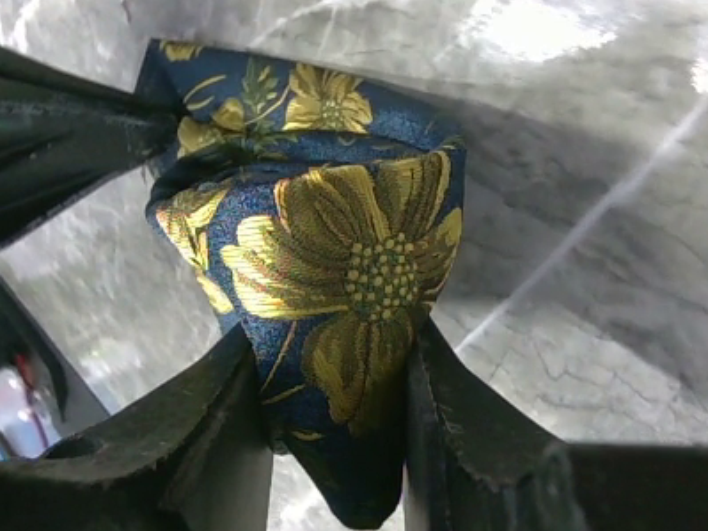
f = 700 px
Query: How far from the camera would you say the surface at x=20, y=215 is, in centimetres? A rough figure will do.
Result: It's 23 centimetres away.
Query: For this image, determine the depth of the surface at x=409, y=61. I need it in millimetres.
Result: About 158 millimetres.
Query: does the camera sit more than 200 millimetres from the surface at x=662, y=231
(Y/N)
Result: N
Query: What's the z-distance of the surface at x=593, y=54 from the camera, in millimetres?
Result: 124 millimetres or so.
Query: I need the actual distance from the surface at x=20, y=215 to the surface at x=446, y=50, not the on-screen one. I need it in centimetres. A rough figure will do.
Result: Just about 16 centimetres.
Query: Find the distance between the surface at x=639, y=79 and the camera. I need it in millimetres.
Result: The depth is 120 millimetres.
